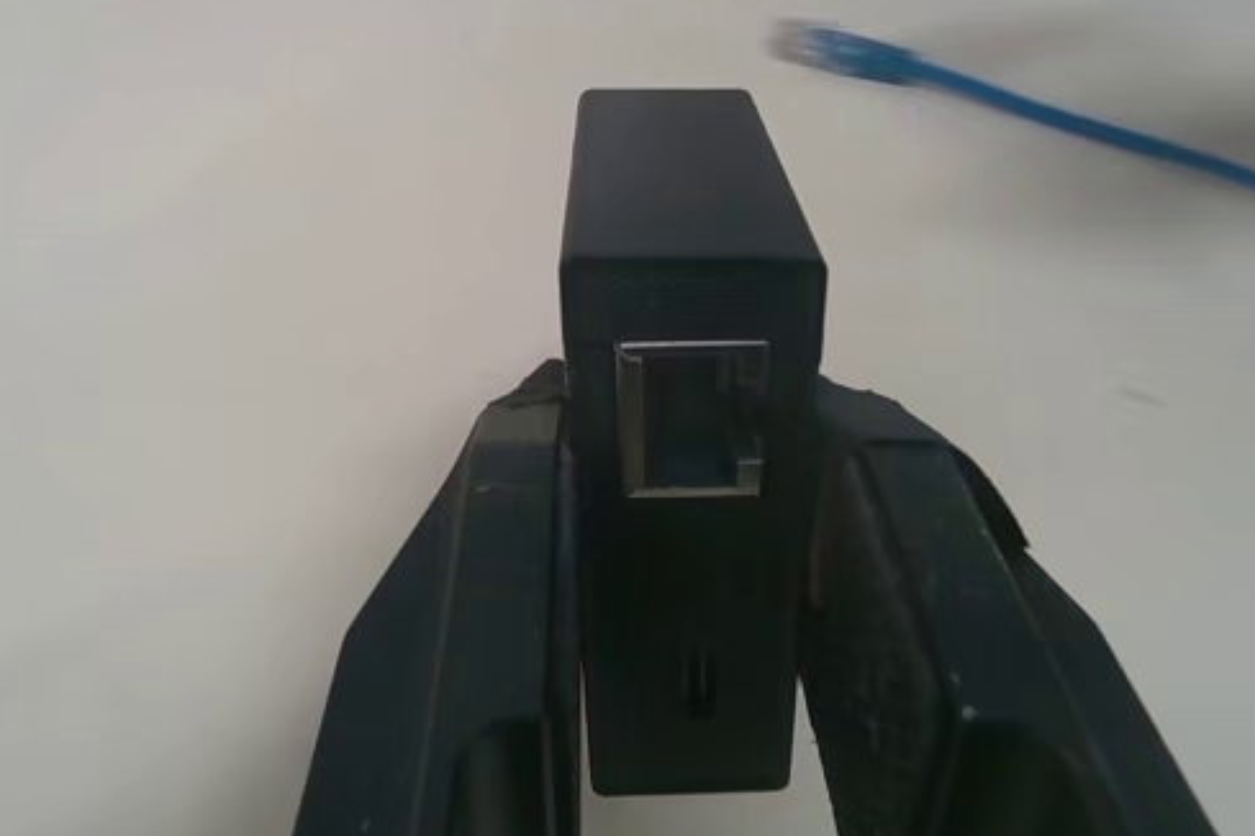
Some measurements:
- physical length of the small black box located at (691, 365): 6.9 centimetres
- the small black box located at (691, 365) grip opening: 1.9 centimetres
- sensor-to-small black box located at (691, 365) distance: 7.7 centimetres
